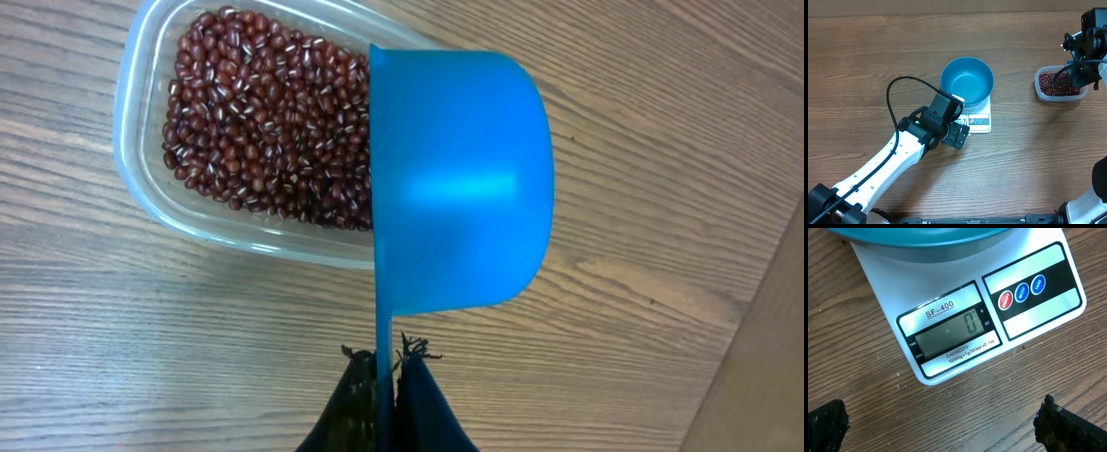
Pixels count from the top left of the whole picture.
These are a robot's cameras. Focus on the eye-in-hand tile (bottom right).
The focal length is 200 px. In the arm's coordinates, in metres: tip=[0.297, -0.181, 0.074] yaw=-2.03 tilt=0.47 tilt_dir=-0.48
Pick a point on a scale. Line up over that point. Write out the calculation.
Scale: pixel (1039, 321)
Spot straight below the gripper: (944, 383)
Offset right in the image ≈ 0.076 m
Offset up in the image ≈ 0.051 m
Image right, in the arm's axes = (cos(yaw), sin(yaw)) = (cos(-2.03), sin(-2.03)) = (-0.443, -0.896)
Image up, in the arm's axes = (-sin(yaw), cos(yaw)) = (0.896, -0.443)
Move = offset right × image right + offset up × image up = 0.076 × (-0.443, -0.896) + 0.051 × (0.896, -0.443) = (0.012, -0.091) m
Target = tip + move = (0.297, -0.181) + (0.012, -0.091) = (0.309, -0.272) m
Distance to move = √(0.012² + (-0.091)²) = 0.092 m
Lined up to begin with (within 0.02 m)? 0.092 ≥ 0.02, so no
